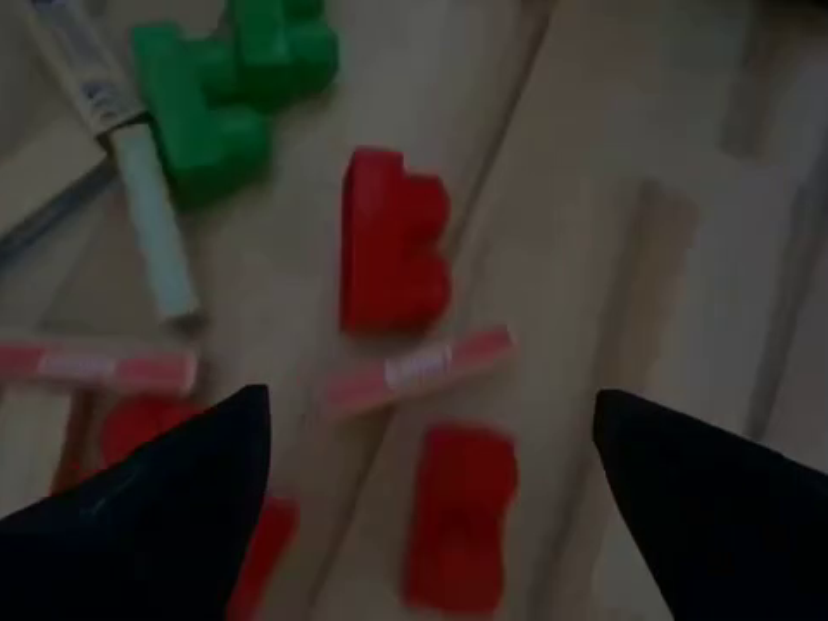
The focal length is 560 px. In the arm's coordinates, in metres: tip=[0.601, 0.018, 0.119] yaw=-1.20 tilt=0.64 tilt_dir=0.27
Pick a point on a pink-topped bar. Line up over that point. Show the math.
Pink-topped bar: pixel (418, 373)
Spot straight below the gripper: (391, 438)
Error right in the image: about 0.010 m
Error up in the image: about 0.025 m
Image right, in the arm's axes = (cos(yaw), sin(yaw)) = (cos(-1.20), sin(-1.20)) = (0.362, -0.932)
Image up, in the arm's axes = (-sin(yaw), cos(yaw)) = (0.932, 0.362)
Move = error right * image right + error up * image up = 0.010 * (0.362, -0.932) + 0.025 * (0.932, 0.362) = (0.027, 0.000) m
Target = tip + move = (0.601, 0.018) + (0.027, 0.000) = (0.628, 0.018) m
Distance to move = sqrt(0.027^2 + 0.000^2) = 0.027 m
Lined up already (within 0.02 m)? 0.027 >= 0.02, so no
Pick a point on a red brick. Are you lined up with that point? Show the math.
Red brick: pixel (392, 240)
Spot straight below the gripper: (391, 438)
Error right in the image: about -0.003 m
Error up in the image: about 0.071 m
Image right, in the arm's axes = (cos(yaw), sin(yaw)) = (cos(-1.20), sin(-1.20)) = (0.362, -0.932)
Image up, in the arm's axes = (-sin(yaw), cos(yaw)) = (0.932, 0.362)
Move = error right * image right + error up * image up = -0.003 * (0.362, -0.932) + 0.071 * (0.932, 0.362) = (0.065, 0.028) m
Target = tip + move = (0.601, 0.018) + (0.065, 0.028) = (0.666, 0.046) m
Distance to move = sqrt(0.065^2 + 0.028^2) = 0.071 m
Lined up (within 0.02 m)? 0.071 >= 0.02, so no
